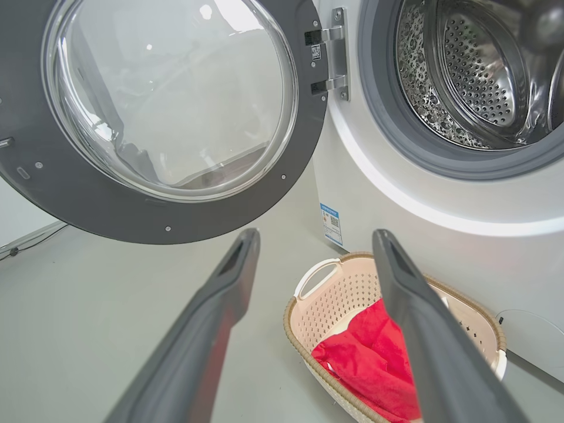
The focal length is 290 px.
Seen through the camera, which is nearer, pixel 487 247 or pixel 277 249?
pixel 487 247

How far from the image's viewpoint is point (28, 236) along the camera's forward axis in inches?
35.58

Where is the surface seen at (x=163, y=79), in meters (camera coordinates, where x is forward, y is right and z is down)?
(0.336, -0.135, -0.150)

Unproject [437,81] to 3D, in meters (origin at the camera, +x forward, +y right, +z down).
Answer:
(0.625, 0.355, -0.297)

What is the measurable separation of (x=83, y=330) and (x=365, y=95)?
2.425 ft

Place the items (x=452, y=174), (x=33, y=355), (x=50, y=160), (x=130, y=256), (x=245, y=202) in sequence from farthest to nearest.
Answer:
(x=130, y=256) > (x=33, y=355) > (x=245, y=202) > (x=452, y=174) > (x=50, y=160)

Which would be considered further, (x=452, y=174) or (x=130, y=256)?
(x=130, y=256)

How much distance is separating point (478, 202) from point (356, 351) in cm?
26.7

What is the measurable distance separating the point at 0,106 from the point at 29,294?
27.15 inches

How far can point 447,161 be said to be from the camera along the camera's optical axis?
0.38m

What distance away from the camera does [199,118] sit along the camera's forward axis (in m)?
0.37

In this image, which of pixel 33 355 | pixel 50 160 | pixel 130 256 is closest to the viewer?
pixel 50 160

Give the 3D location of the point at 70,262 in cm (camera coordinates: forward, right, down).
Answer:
(83.9, -59.1, 14.4)

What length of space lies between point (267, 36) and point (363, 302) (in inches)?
17.98

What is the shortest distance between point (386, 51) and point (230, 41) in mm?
231

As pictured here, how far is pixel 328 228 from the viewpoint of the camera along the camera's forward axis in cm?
67.6

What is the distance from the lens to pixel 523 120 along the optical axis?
0.55 metres

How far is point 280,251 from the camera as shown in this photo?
29.65 inches

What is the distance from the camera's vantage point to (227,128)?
1.289 ft

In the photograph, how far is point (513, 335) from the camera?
400 millimetres

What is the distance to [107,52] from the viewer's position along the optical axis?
0.30 metres

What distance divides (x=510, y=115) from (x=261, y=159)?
1.808ft

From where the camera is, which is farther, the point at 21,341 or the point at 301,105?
the point at 21,341
